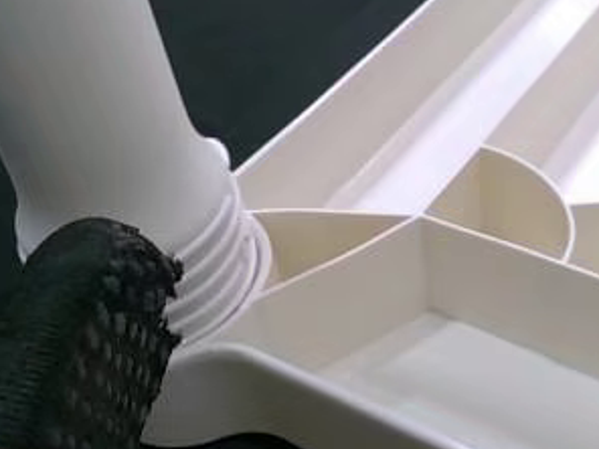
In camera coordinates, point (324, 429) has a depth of 19 centimetres.
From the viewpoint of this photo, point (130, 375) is 8 centimetres away.
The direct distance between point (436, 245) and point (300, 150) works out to 6 centimetres.
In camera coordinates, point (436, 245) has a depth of 21 centimetres.
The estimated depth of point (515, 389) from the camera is 20 centimetres.
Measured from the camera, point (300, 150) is 25 centimetres away.
